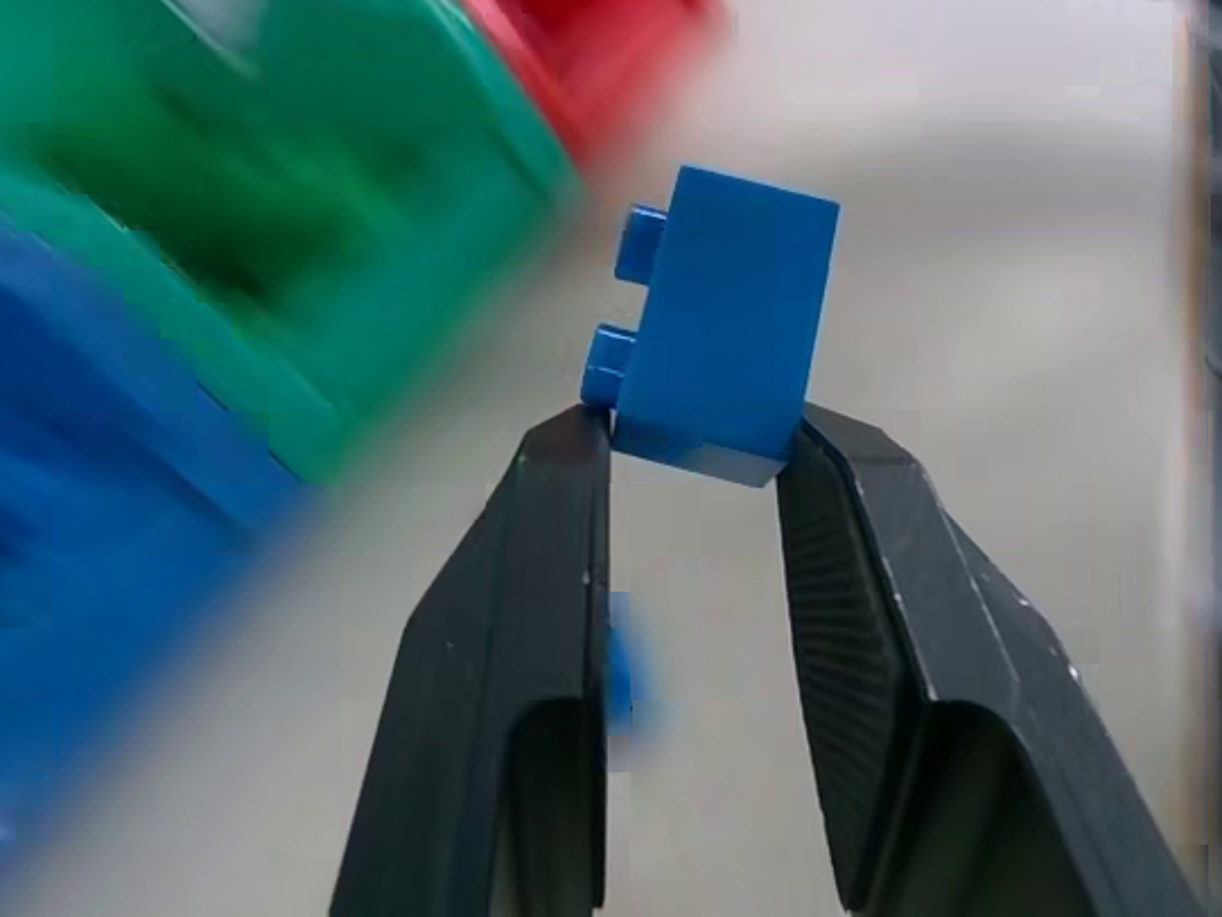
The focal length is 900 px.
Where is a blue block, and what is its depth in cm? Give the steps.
Position in the image: (723, 317)
Opposite edges: (675, 466), (746, 178)
Size in the image = √((746 - 675)² + (466 - 178)²) = 297 px
Real size ≈ 3.4 cm
Distance = focal length × real size / size in the image = 900 × 3.4 / 297 = 10.3 cm
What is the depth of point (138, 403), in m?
0.174
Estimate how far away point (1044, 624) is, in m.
0.065
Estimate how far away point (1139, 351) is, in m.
0.252
